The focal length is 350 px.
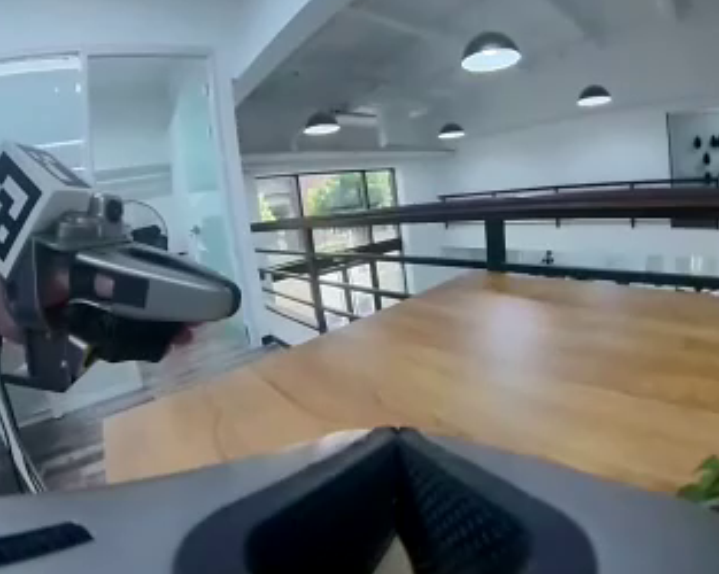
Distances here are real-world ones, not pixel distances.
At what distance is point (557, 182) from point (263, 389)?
614.2cm

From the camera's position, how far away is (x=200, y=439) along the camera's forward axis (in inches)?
17.15

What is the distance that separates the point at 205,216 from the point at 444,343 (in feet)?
9.340

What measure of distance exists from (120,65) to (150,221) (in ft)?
6.229

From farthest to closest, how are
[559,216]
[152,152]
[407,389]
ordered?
[152,152] > [559,216] > [407,389]

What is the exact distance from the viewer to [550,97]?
4490 mm

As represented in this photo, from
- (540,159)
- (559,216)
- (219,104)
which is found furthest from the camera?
(540,159)

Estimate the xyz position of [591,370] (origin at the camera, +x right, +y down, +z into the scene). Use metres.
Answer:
(0.331, 0.127, 0.432)

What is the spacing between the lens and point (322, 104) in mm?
4966

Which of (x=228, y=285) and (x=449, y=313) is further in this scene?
(x=449, y=313)

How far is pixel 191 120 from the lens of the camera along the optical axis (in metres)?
2.699

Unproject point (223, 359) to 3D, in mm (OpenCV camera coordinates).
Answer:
(-1058, 569, 2634)

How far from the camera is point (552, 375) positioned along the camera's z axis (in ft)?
1.465

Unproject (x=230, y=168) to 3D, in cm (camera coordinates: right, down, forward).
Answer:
(-99.1, -88.5, 249.1)

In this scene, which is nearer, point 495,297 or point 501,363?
point 501,363

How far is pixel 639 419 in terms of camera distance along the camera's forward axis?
1.038ft

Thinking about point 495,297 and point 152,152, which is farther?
point 152,152

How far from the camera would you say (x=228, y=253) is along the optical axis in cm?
269.0

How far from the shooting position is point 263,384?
1.849 feet

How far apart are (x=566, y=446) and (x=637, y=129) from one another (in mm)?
6148

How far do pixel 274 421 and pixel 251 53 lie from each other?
8.353 feet

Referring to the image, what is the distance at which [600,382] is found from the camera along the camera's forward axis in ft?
1.318

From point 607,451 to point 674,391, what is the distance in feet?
0.513
